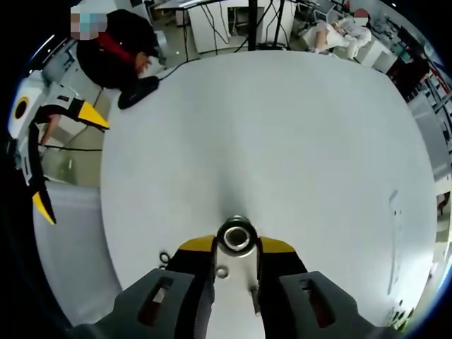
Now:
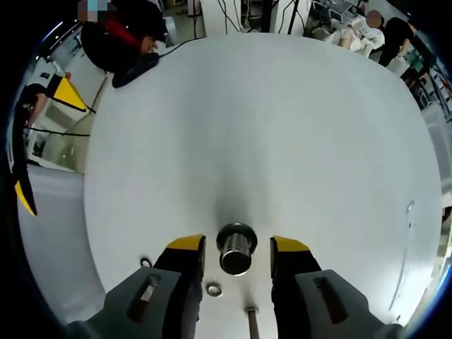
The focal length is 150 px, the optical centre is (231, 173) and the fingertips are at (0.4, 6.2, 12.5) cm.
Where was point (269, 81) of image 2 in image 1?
[256, 99]
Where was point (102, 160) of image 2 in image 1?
[116, 174]
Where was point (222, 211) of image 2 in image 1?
[222, 211]
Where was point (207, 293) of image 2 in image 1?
[217, 276]
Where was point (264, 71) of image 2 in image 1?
[252, 90]
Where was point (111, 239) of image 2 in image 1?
[130, 241]
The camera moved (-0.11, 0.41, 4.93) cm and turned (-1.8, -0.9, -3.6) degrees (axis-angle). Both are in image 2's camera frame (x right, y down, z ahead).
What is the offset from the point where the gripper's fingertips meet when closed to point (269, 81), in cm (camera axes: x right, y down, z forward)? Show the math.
Match in image 1: (256, 99)
Lens distortion: too large to triangulate
Estimated depth ≈ 18.4 cm
Right of the camera ≈ 5.5 cm
Down from the camera ≈ -13.3 cm
From the fingertips = (right, down, depth) - fingertips = (5.5, -13.3, 18.4) - (0.4, 6.2, 12.5) = (5.1, -19.5, 5.9) cm
Between the fingers? no
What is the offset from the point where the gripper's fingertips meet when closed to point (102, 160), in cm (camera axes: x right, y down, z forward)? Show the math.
Match in image 1: (116, 174)
Lens distortion: too large to triangulate
Estimated depth ≈ 17.2 cm
Right of the camera ≈ -20.3 cm
Down from the camera ≈ -2.0 cm
From the fingertips = (right, down, depth) - fingertips = (-20.3, -2.0, 17.2) - (0.4, 6.2, 12.5) = (-20.7, -8.2, 4.7) cm
Between the fingers? no
